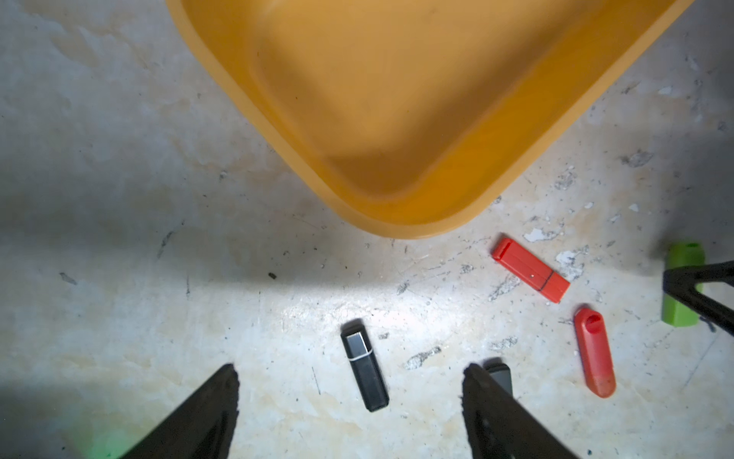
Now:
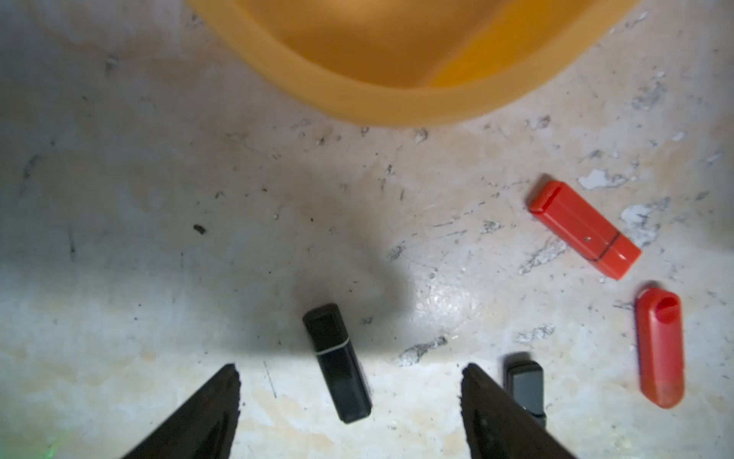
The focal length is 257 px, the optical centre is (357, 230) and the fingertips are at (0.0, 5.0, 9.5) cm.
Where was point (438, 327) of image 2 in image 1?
[434, 340]
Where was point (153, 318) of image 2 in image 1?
[237, 337]
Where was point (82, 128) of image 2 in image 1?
[201, 214]
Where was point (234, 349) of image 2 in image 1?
[292, 359]
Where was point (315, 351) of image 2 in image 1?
[349, 359]
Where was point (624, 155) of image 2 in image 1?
[553, 218]
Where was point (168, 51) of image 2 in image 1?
[258, 166]
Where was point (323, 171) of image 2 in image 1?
[353, 235]
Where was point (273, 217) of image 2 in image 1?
[320, 266]
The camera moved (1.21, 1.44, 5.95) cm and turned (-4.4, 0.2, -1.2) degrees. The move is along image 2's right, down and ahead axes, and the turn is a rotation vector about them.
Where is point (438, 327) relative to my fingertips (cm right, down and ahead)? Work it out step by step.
Match in image 1: (434, 340)
Lens distortion: small
Without the rotation = (434, 340) rotated by (4.4, -0.2, 1.2) degrees = (429, 319)
Parallax in x = 429 − 438 = -9 px, too small to triangulate
Estimated depth ≈ 13.0 cm
Right of the camera ≈ 4.1 cm
Down from the camera ≈ 4.6 cm
Offset = (right, down, depth) − fingertips = (4.1, 4.6, 13.0) − (0.0, 5.0, 9.5) = (4.1, -0.4, 3.5) cm
If I closed now, would that point be between the fingertips? no
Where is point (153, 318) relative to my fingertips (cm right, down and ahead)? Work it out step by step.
Match in image 1: (237, 337)
Lens distortion: small
Without the rotation = (237, 337) rotated by (4.4, -0.2, 1.2) degrees = (237, 312)
Parallax in x = 237 − 153 = 84 px
Pixels from centre = 237 − 357 = -120 px
Depth = (focal length × move right − pixels from centre × move ahead) ÷ parallax = (257 × 1.21 − (-120) × 5.95) ÷ 84 = (310.97 − (-714)) ÷ 84 = 1024.97 ÷ 84 = 12.2 cm
Right of the camera ≈ -9.7 cm
Down from the camera ≈ 3.9 cm
Offset = (right, down, depth) − fingertips = (-9.7, 3.9, 12.2) − (0.0, 5.0, 9.5) = (-9.7, -1.1, 2.7) cm
If I closed now, would that point be between the fingertips? no
